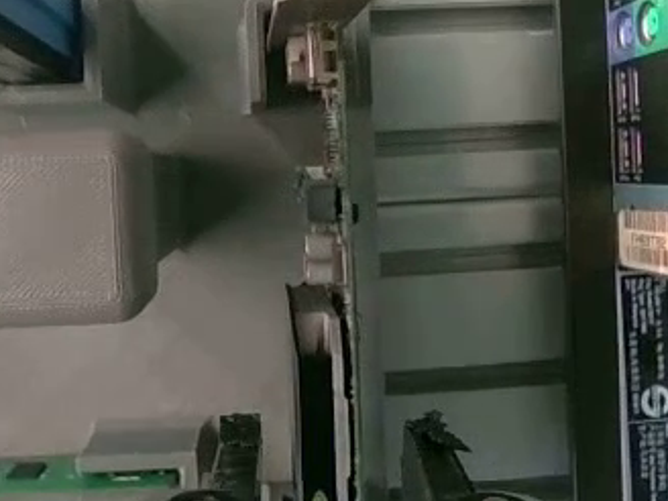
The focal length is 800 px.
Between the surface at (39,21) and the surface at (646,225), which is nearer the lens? Should be the surface at (39,21).
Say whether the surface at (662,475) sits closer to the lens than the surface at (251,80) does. No
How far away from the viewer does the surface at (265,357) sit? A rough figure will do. About 26 centimetres.
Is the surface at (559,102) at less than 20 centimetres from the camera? No
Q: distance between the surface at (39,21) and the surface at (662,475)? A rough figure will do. roughly 23 centimetres
